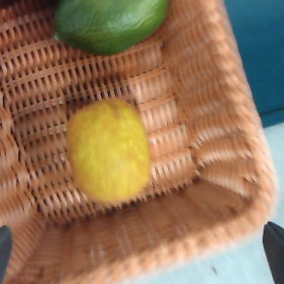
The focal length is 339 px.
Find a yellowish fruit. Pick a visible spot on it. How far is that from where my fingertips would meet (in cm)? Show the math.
Where the fingertips would meet: at (142, 233), depth ≈ 12.3 cm
Yellowish fruit: at (109, 151), depth ≈ 22.3 cm
Forward = object depth − fingertip depth = 22.3 − 12.3 = 10.0 cm
Right of the fingertips ≈ -2.0 cm
Down from the fingertips ≈ -3.0 cm
Total distance = √(forward² + right² + down²) = √(10.0² + (-2.0)² + (-3.0)²) = 10.6 cm
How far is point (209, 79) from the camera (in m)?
0.237
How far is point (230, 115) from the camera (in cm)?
22.8
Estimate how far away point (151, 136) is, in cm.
27.2
